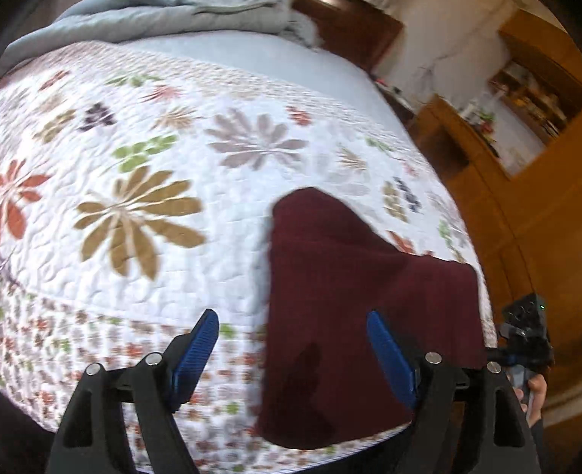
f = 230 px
Work out how far the spot at pixel x=201, y=263 is from the camera's viewpoint. Tell me briefly. -> Maybe 7.4 in.
What depth would a depth sensor at the camera report for the spot at pixel x=208, y=70? Tell me briefly. -> About 16.8 in from the camera.
What's the z-distance of the spot at pixel x=297, y=65 from the camera? Tell me briefly. -> Around 27.0 in.
Compute the depth of the spot at pixel x=283, y=180 in camera coordinates. Tell me briefly. -> Somewhere near 11.5 in.
Work out which of the spot at pixel x=243, y=299 and the spot at pixel x=274, y=439 is closer to the camera. Tell me briefly. -> The spot at pixel x=274, y=439 sits closer.
the spot at pixel x=228, y=130 further than 6 in from cam
True or false? -> true
